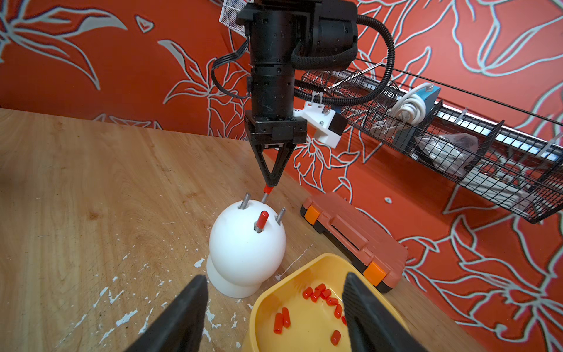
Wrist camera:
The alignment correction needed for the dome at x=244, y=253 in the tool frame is 4.3 centimeters to the left and 11.5 centimeters down.
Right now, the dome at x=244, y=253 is 17.4 centimeters from the gripper tips.
